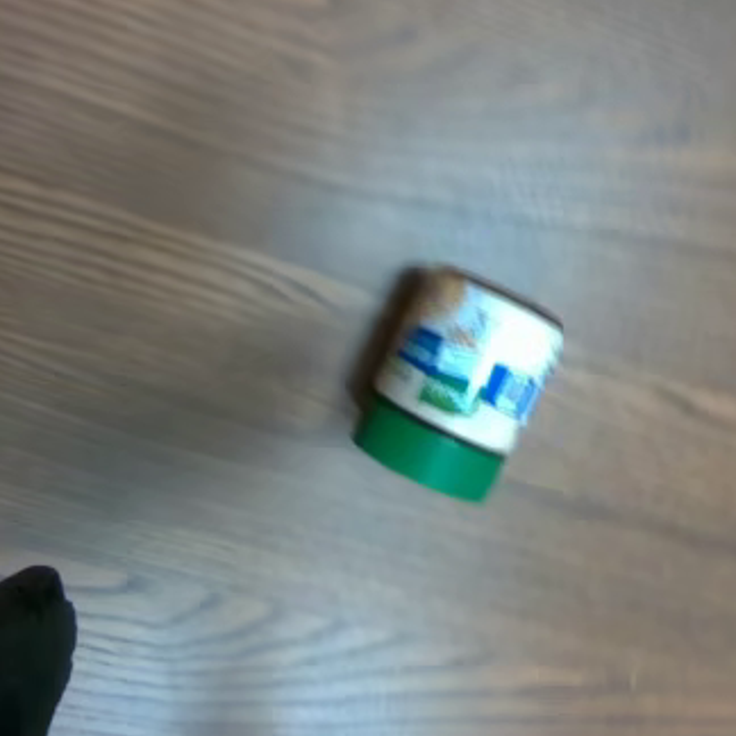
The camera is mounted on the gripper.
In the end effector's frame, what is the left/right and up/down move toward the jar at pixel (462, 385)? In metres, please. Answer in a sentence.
To center the jar at pixel (462, 385) on the tool axis, the gripper moves 0.016 m right and 0.068 m down.

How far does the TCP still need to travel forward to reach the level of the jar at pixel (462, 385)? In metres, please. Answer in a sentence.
In the pointing direction, the distance still to close between the jaws and the jar at pixel (462, 385) is 0.185 m.

